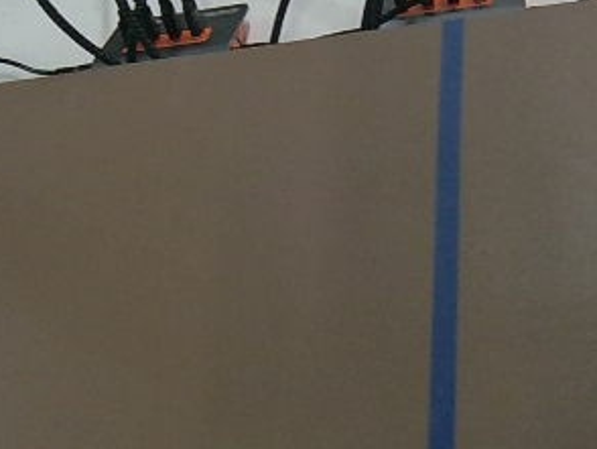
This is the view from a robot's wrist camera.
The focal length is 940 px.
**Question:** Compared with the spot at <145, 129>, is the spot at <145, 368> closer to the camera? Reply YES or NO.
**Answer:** YES.

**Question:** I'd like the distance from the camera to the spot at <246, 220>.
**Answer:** Approximately 422 mm.

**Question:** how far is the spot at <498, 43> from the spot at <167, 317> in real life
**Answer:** Approximately 193 mm.

